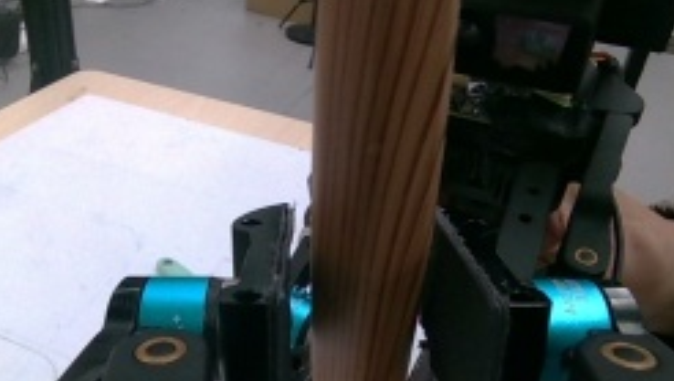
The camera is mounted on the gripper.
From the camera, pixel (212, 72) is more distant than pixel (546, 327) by 90.5 in.
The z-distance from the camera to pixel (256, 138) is 24.3 in.
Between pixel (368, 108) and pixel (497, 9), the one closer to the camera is pixel (368, 108).
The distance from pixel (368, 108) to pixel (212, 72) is 94.2 in.
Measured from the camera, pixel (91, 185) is 19.7 in away.
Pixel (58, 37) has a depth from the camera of 53.5 in.
